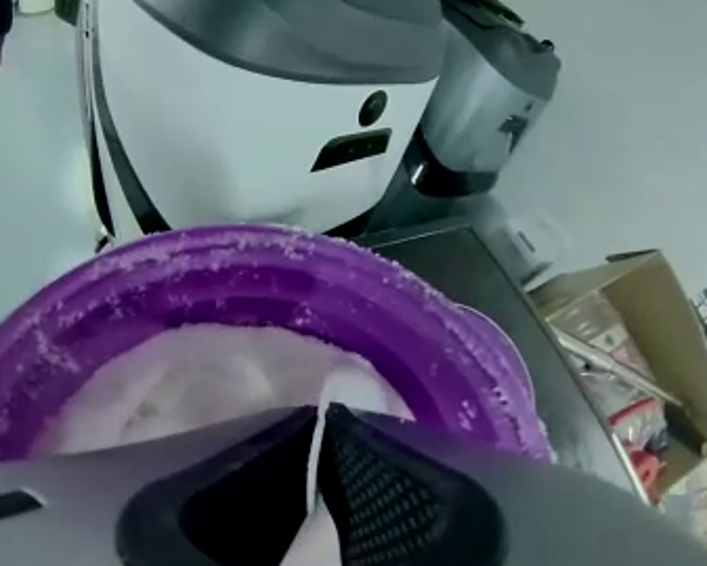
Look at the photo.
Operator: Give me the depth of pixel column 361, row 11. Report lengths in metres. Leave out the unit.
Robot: 0.258
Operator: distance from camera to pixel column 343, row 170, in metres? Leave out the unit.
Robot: 0.453
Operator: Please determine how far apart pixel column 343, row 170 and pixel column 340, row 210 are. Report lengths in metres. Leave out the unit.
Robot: 0.114
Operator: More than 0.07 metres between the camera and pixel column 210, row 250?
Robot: yes
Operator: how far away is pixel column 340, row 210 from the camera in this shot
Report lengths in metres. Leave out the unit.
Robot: 0.561
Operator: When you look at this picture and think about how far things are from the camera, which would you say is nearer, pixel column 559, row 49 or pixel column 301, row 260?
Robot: pixel column 301, row 260
